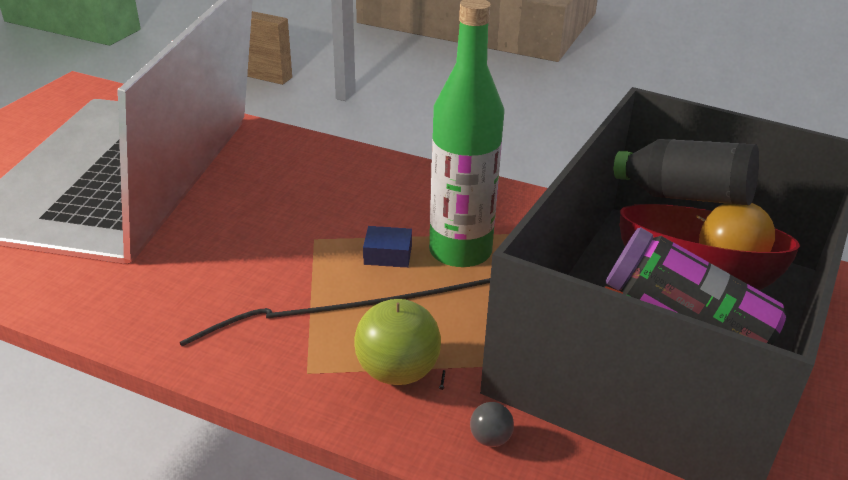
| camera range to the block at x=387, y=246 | 1.0 metres |
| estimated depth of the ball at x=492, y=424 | 0.7 metres |
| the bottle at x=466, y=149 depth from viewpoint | 0.9 metres |
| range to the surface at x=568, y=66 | 3.1 metres |
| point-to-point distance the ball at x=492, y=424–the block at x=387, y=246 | 0.3 metres |
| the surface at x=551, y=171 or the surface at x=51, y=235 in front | the surface at x=51, y=235 |
